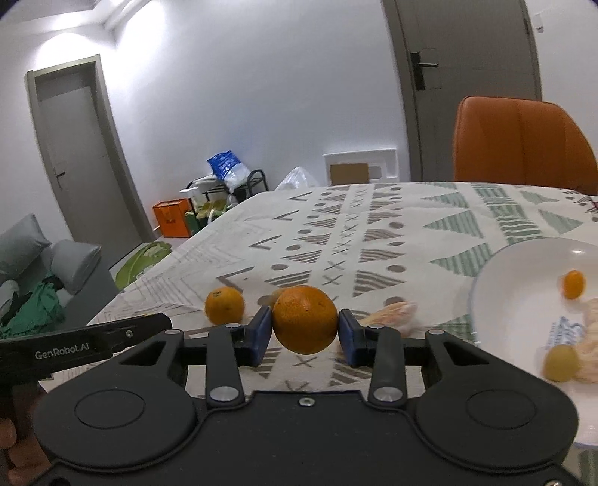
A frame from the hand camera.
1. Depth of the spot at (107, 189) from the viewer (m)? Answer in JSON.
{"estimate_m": 2.10}
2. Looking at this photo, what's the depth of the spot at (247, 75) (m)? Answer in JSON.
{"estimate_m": 1.59}
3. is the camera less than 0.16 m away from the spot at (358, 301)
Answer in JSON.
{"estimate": false}
